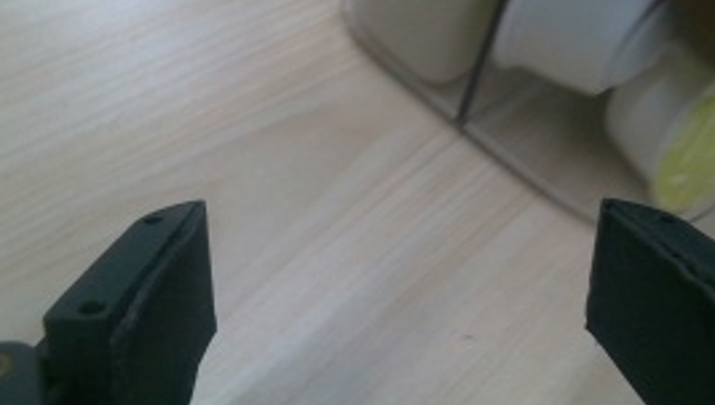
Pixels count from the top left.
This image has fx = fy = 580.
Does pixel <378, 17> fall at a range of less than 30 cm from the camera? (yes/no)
Yes

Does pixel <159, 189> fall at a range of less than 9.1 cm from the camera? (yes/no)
No

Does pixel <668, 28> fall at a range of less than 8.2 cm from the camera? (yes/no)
No

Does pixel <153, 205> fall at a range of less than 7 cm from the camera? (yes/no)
No

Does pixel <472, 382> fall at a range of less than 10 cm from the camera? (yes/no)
No

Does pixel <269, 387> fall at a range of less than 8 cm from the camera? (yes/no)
No

